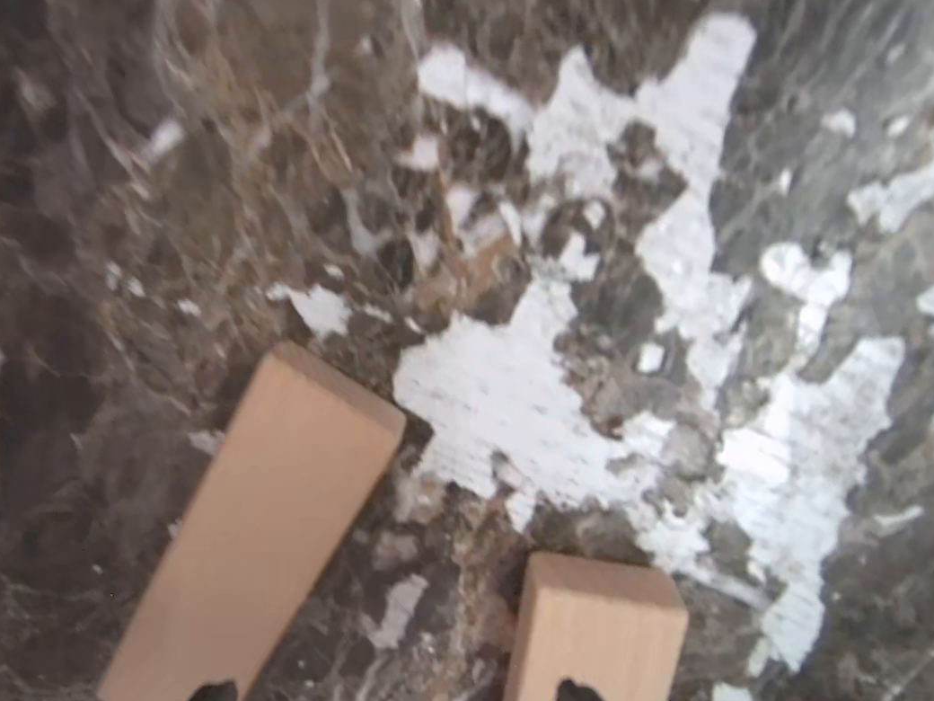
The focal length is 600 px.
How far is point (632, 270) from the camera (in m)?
0.111
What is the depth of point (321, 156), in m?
0.112
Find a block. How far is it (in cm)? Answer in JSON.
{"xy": [313, 433], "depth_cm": 11.2}
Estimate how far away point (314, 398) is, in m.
0.110
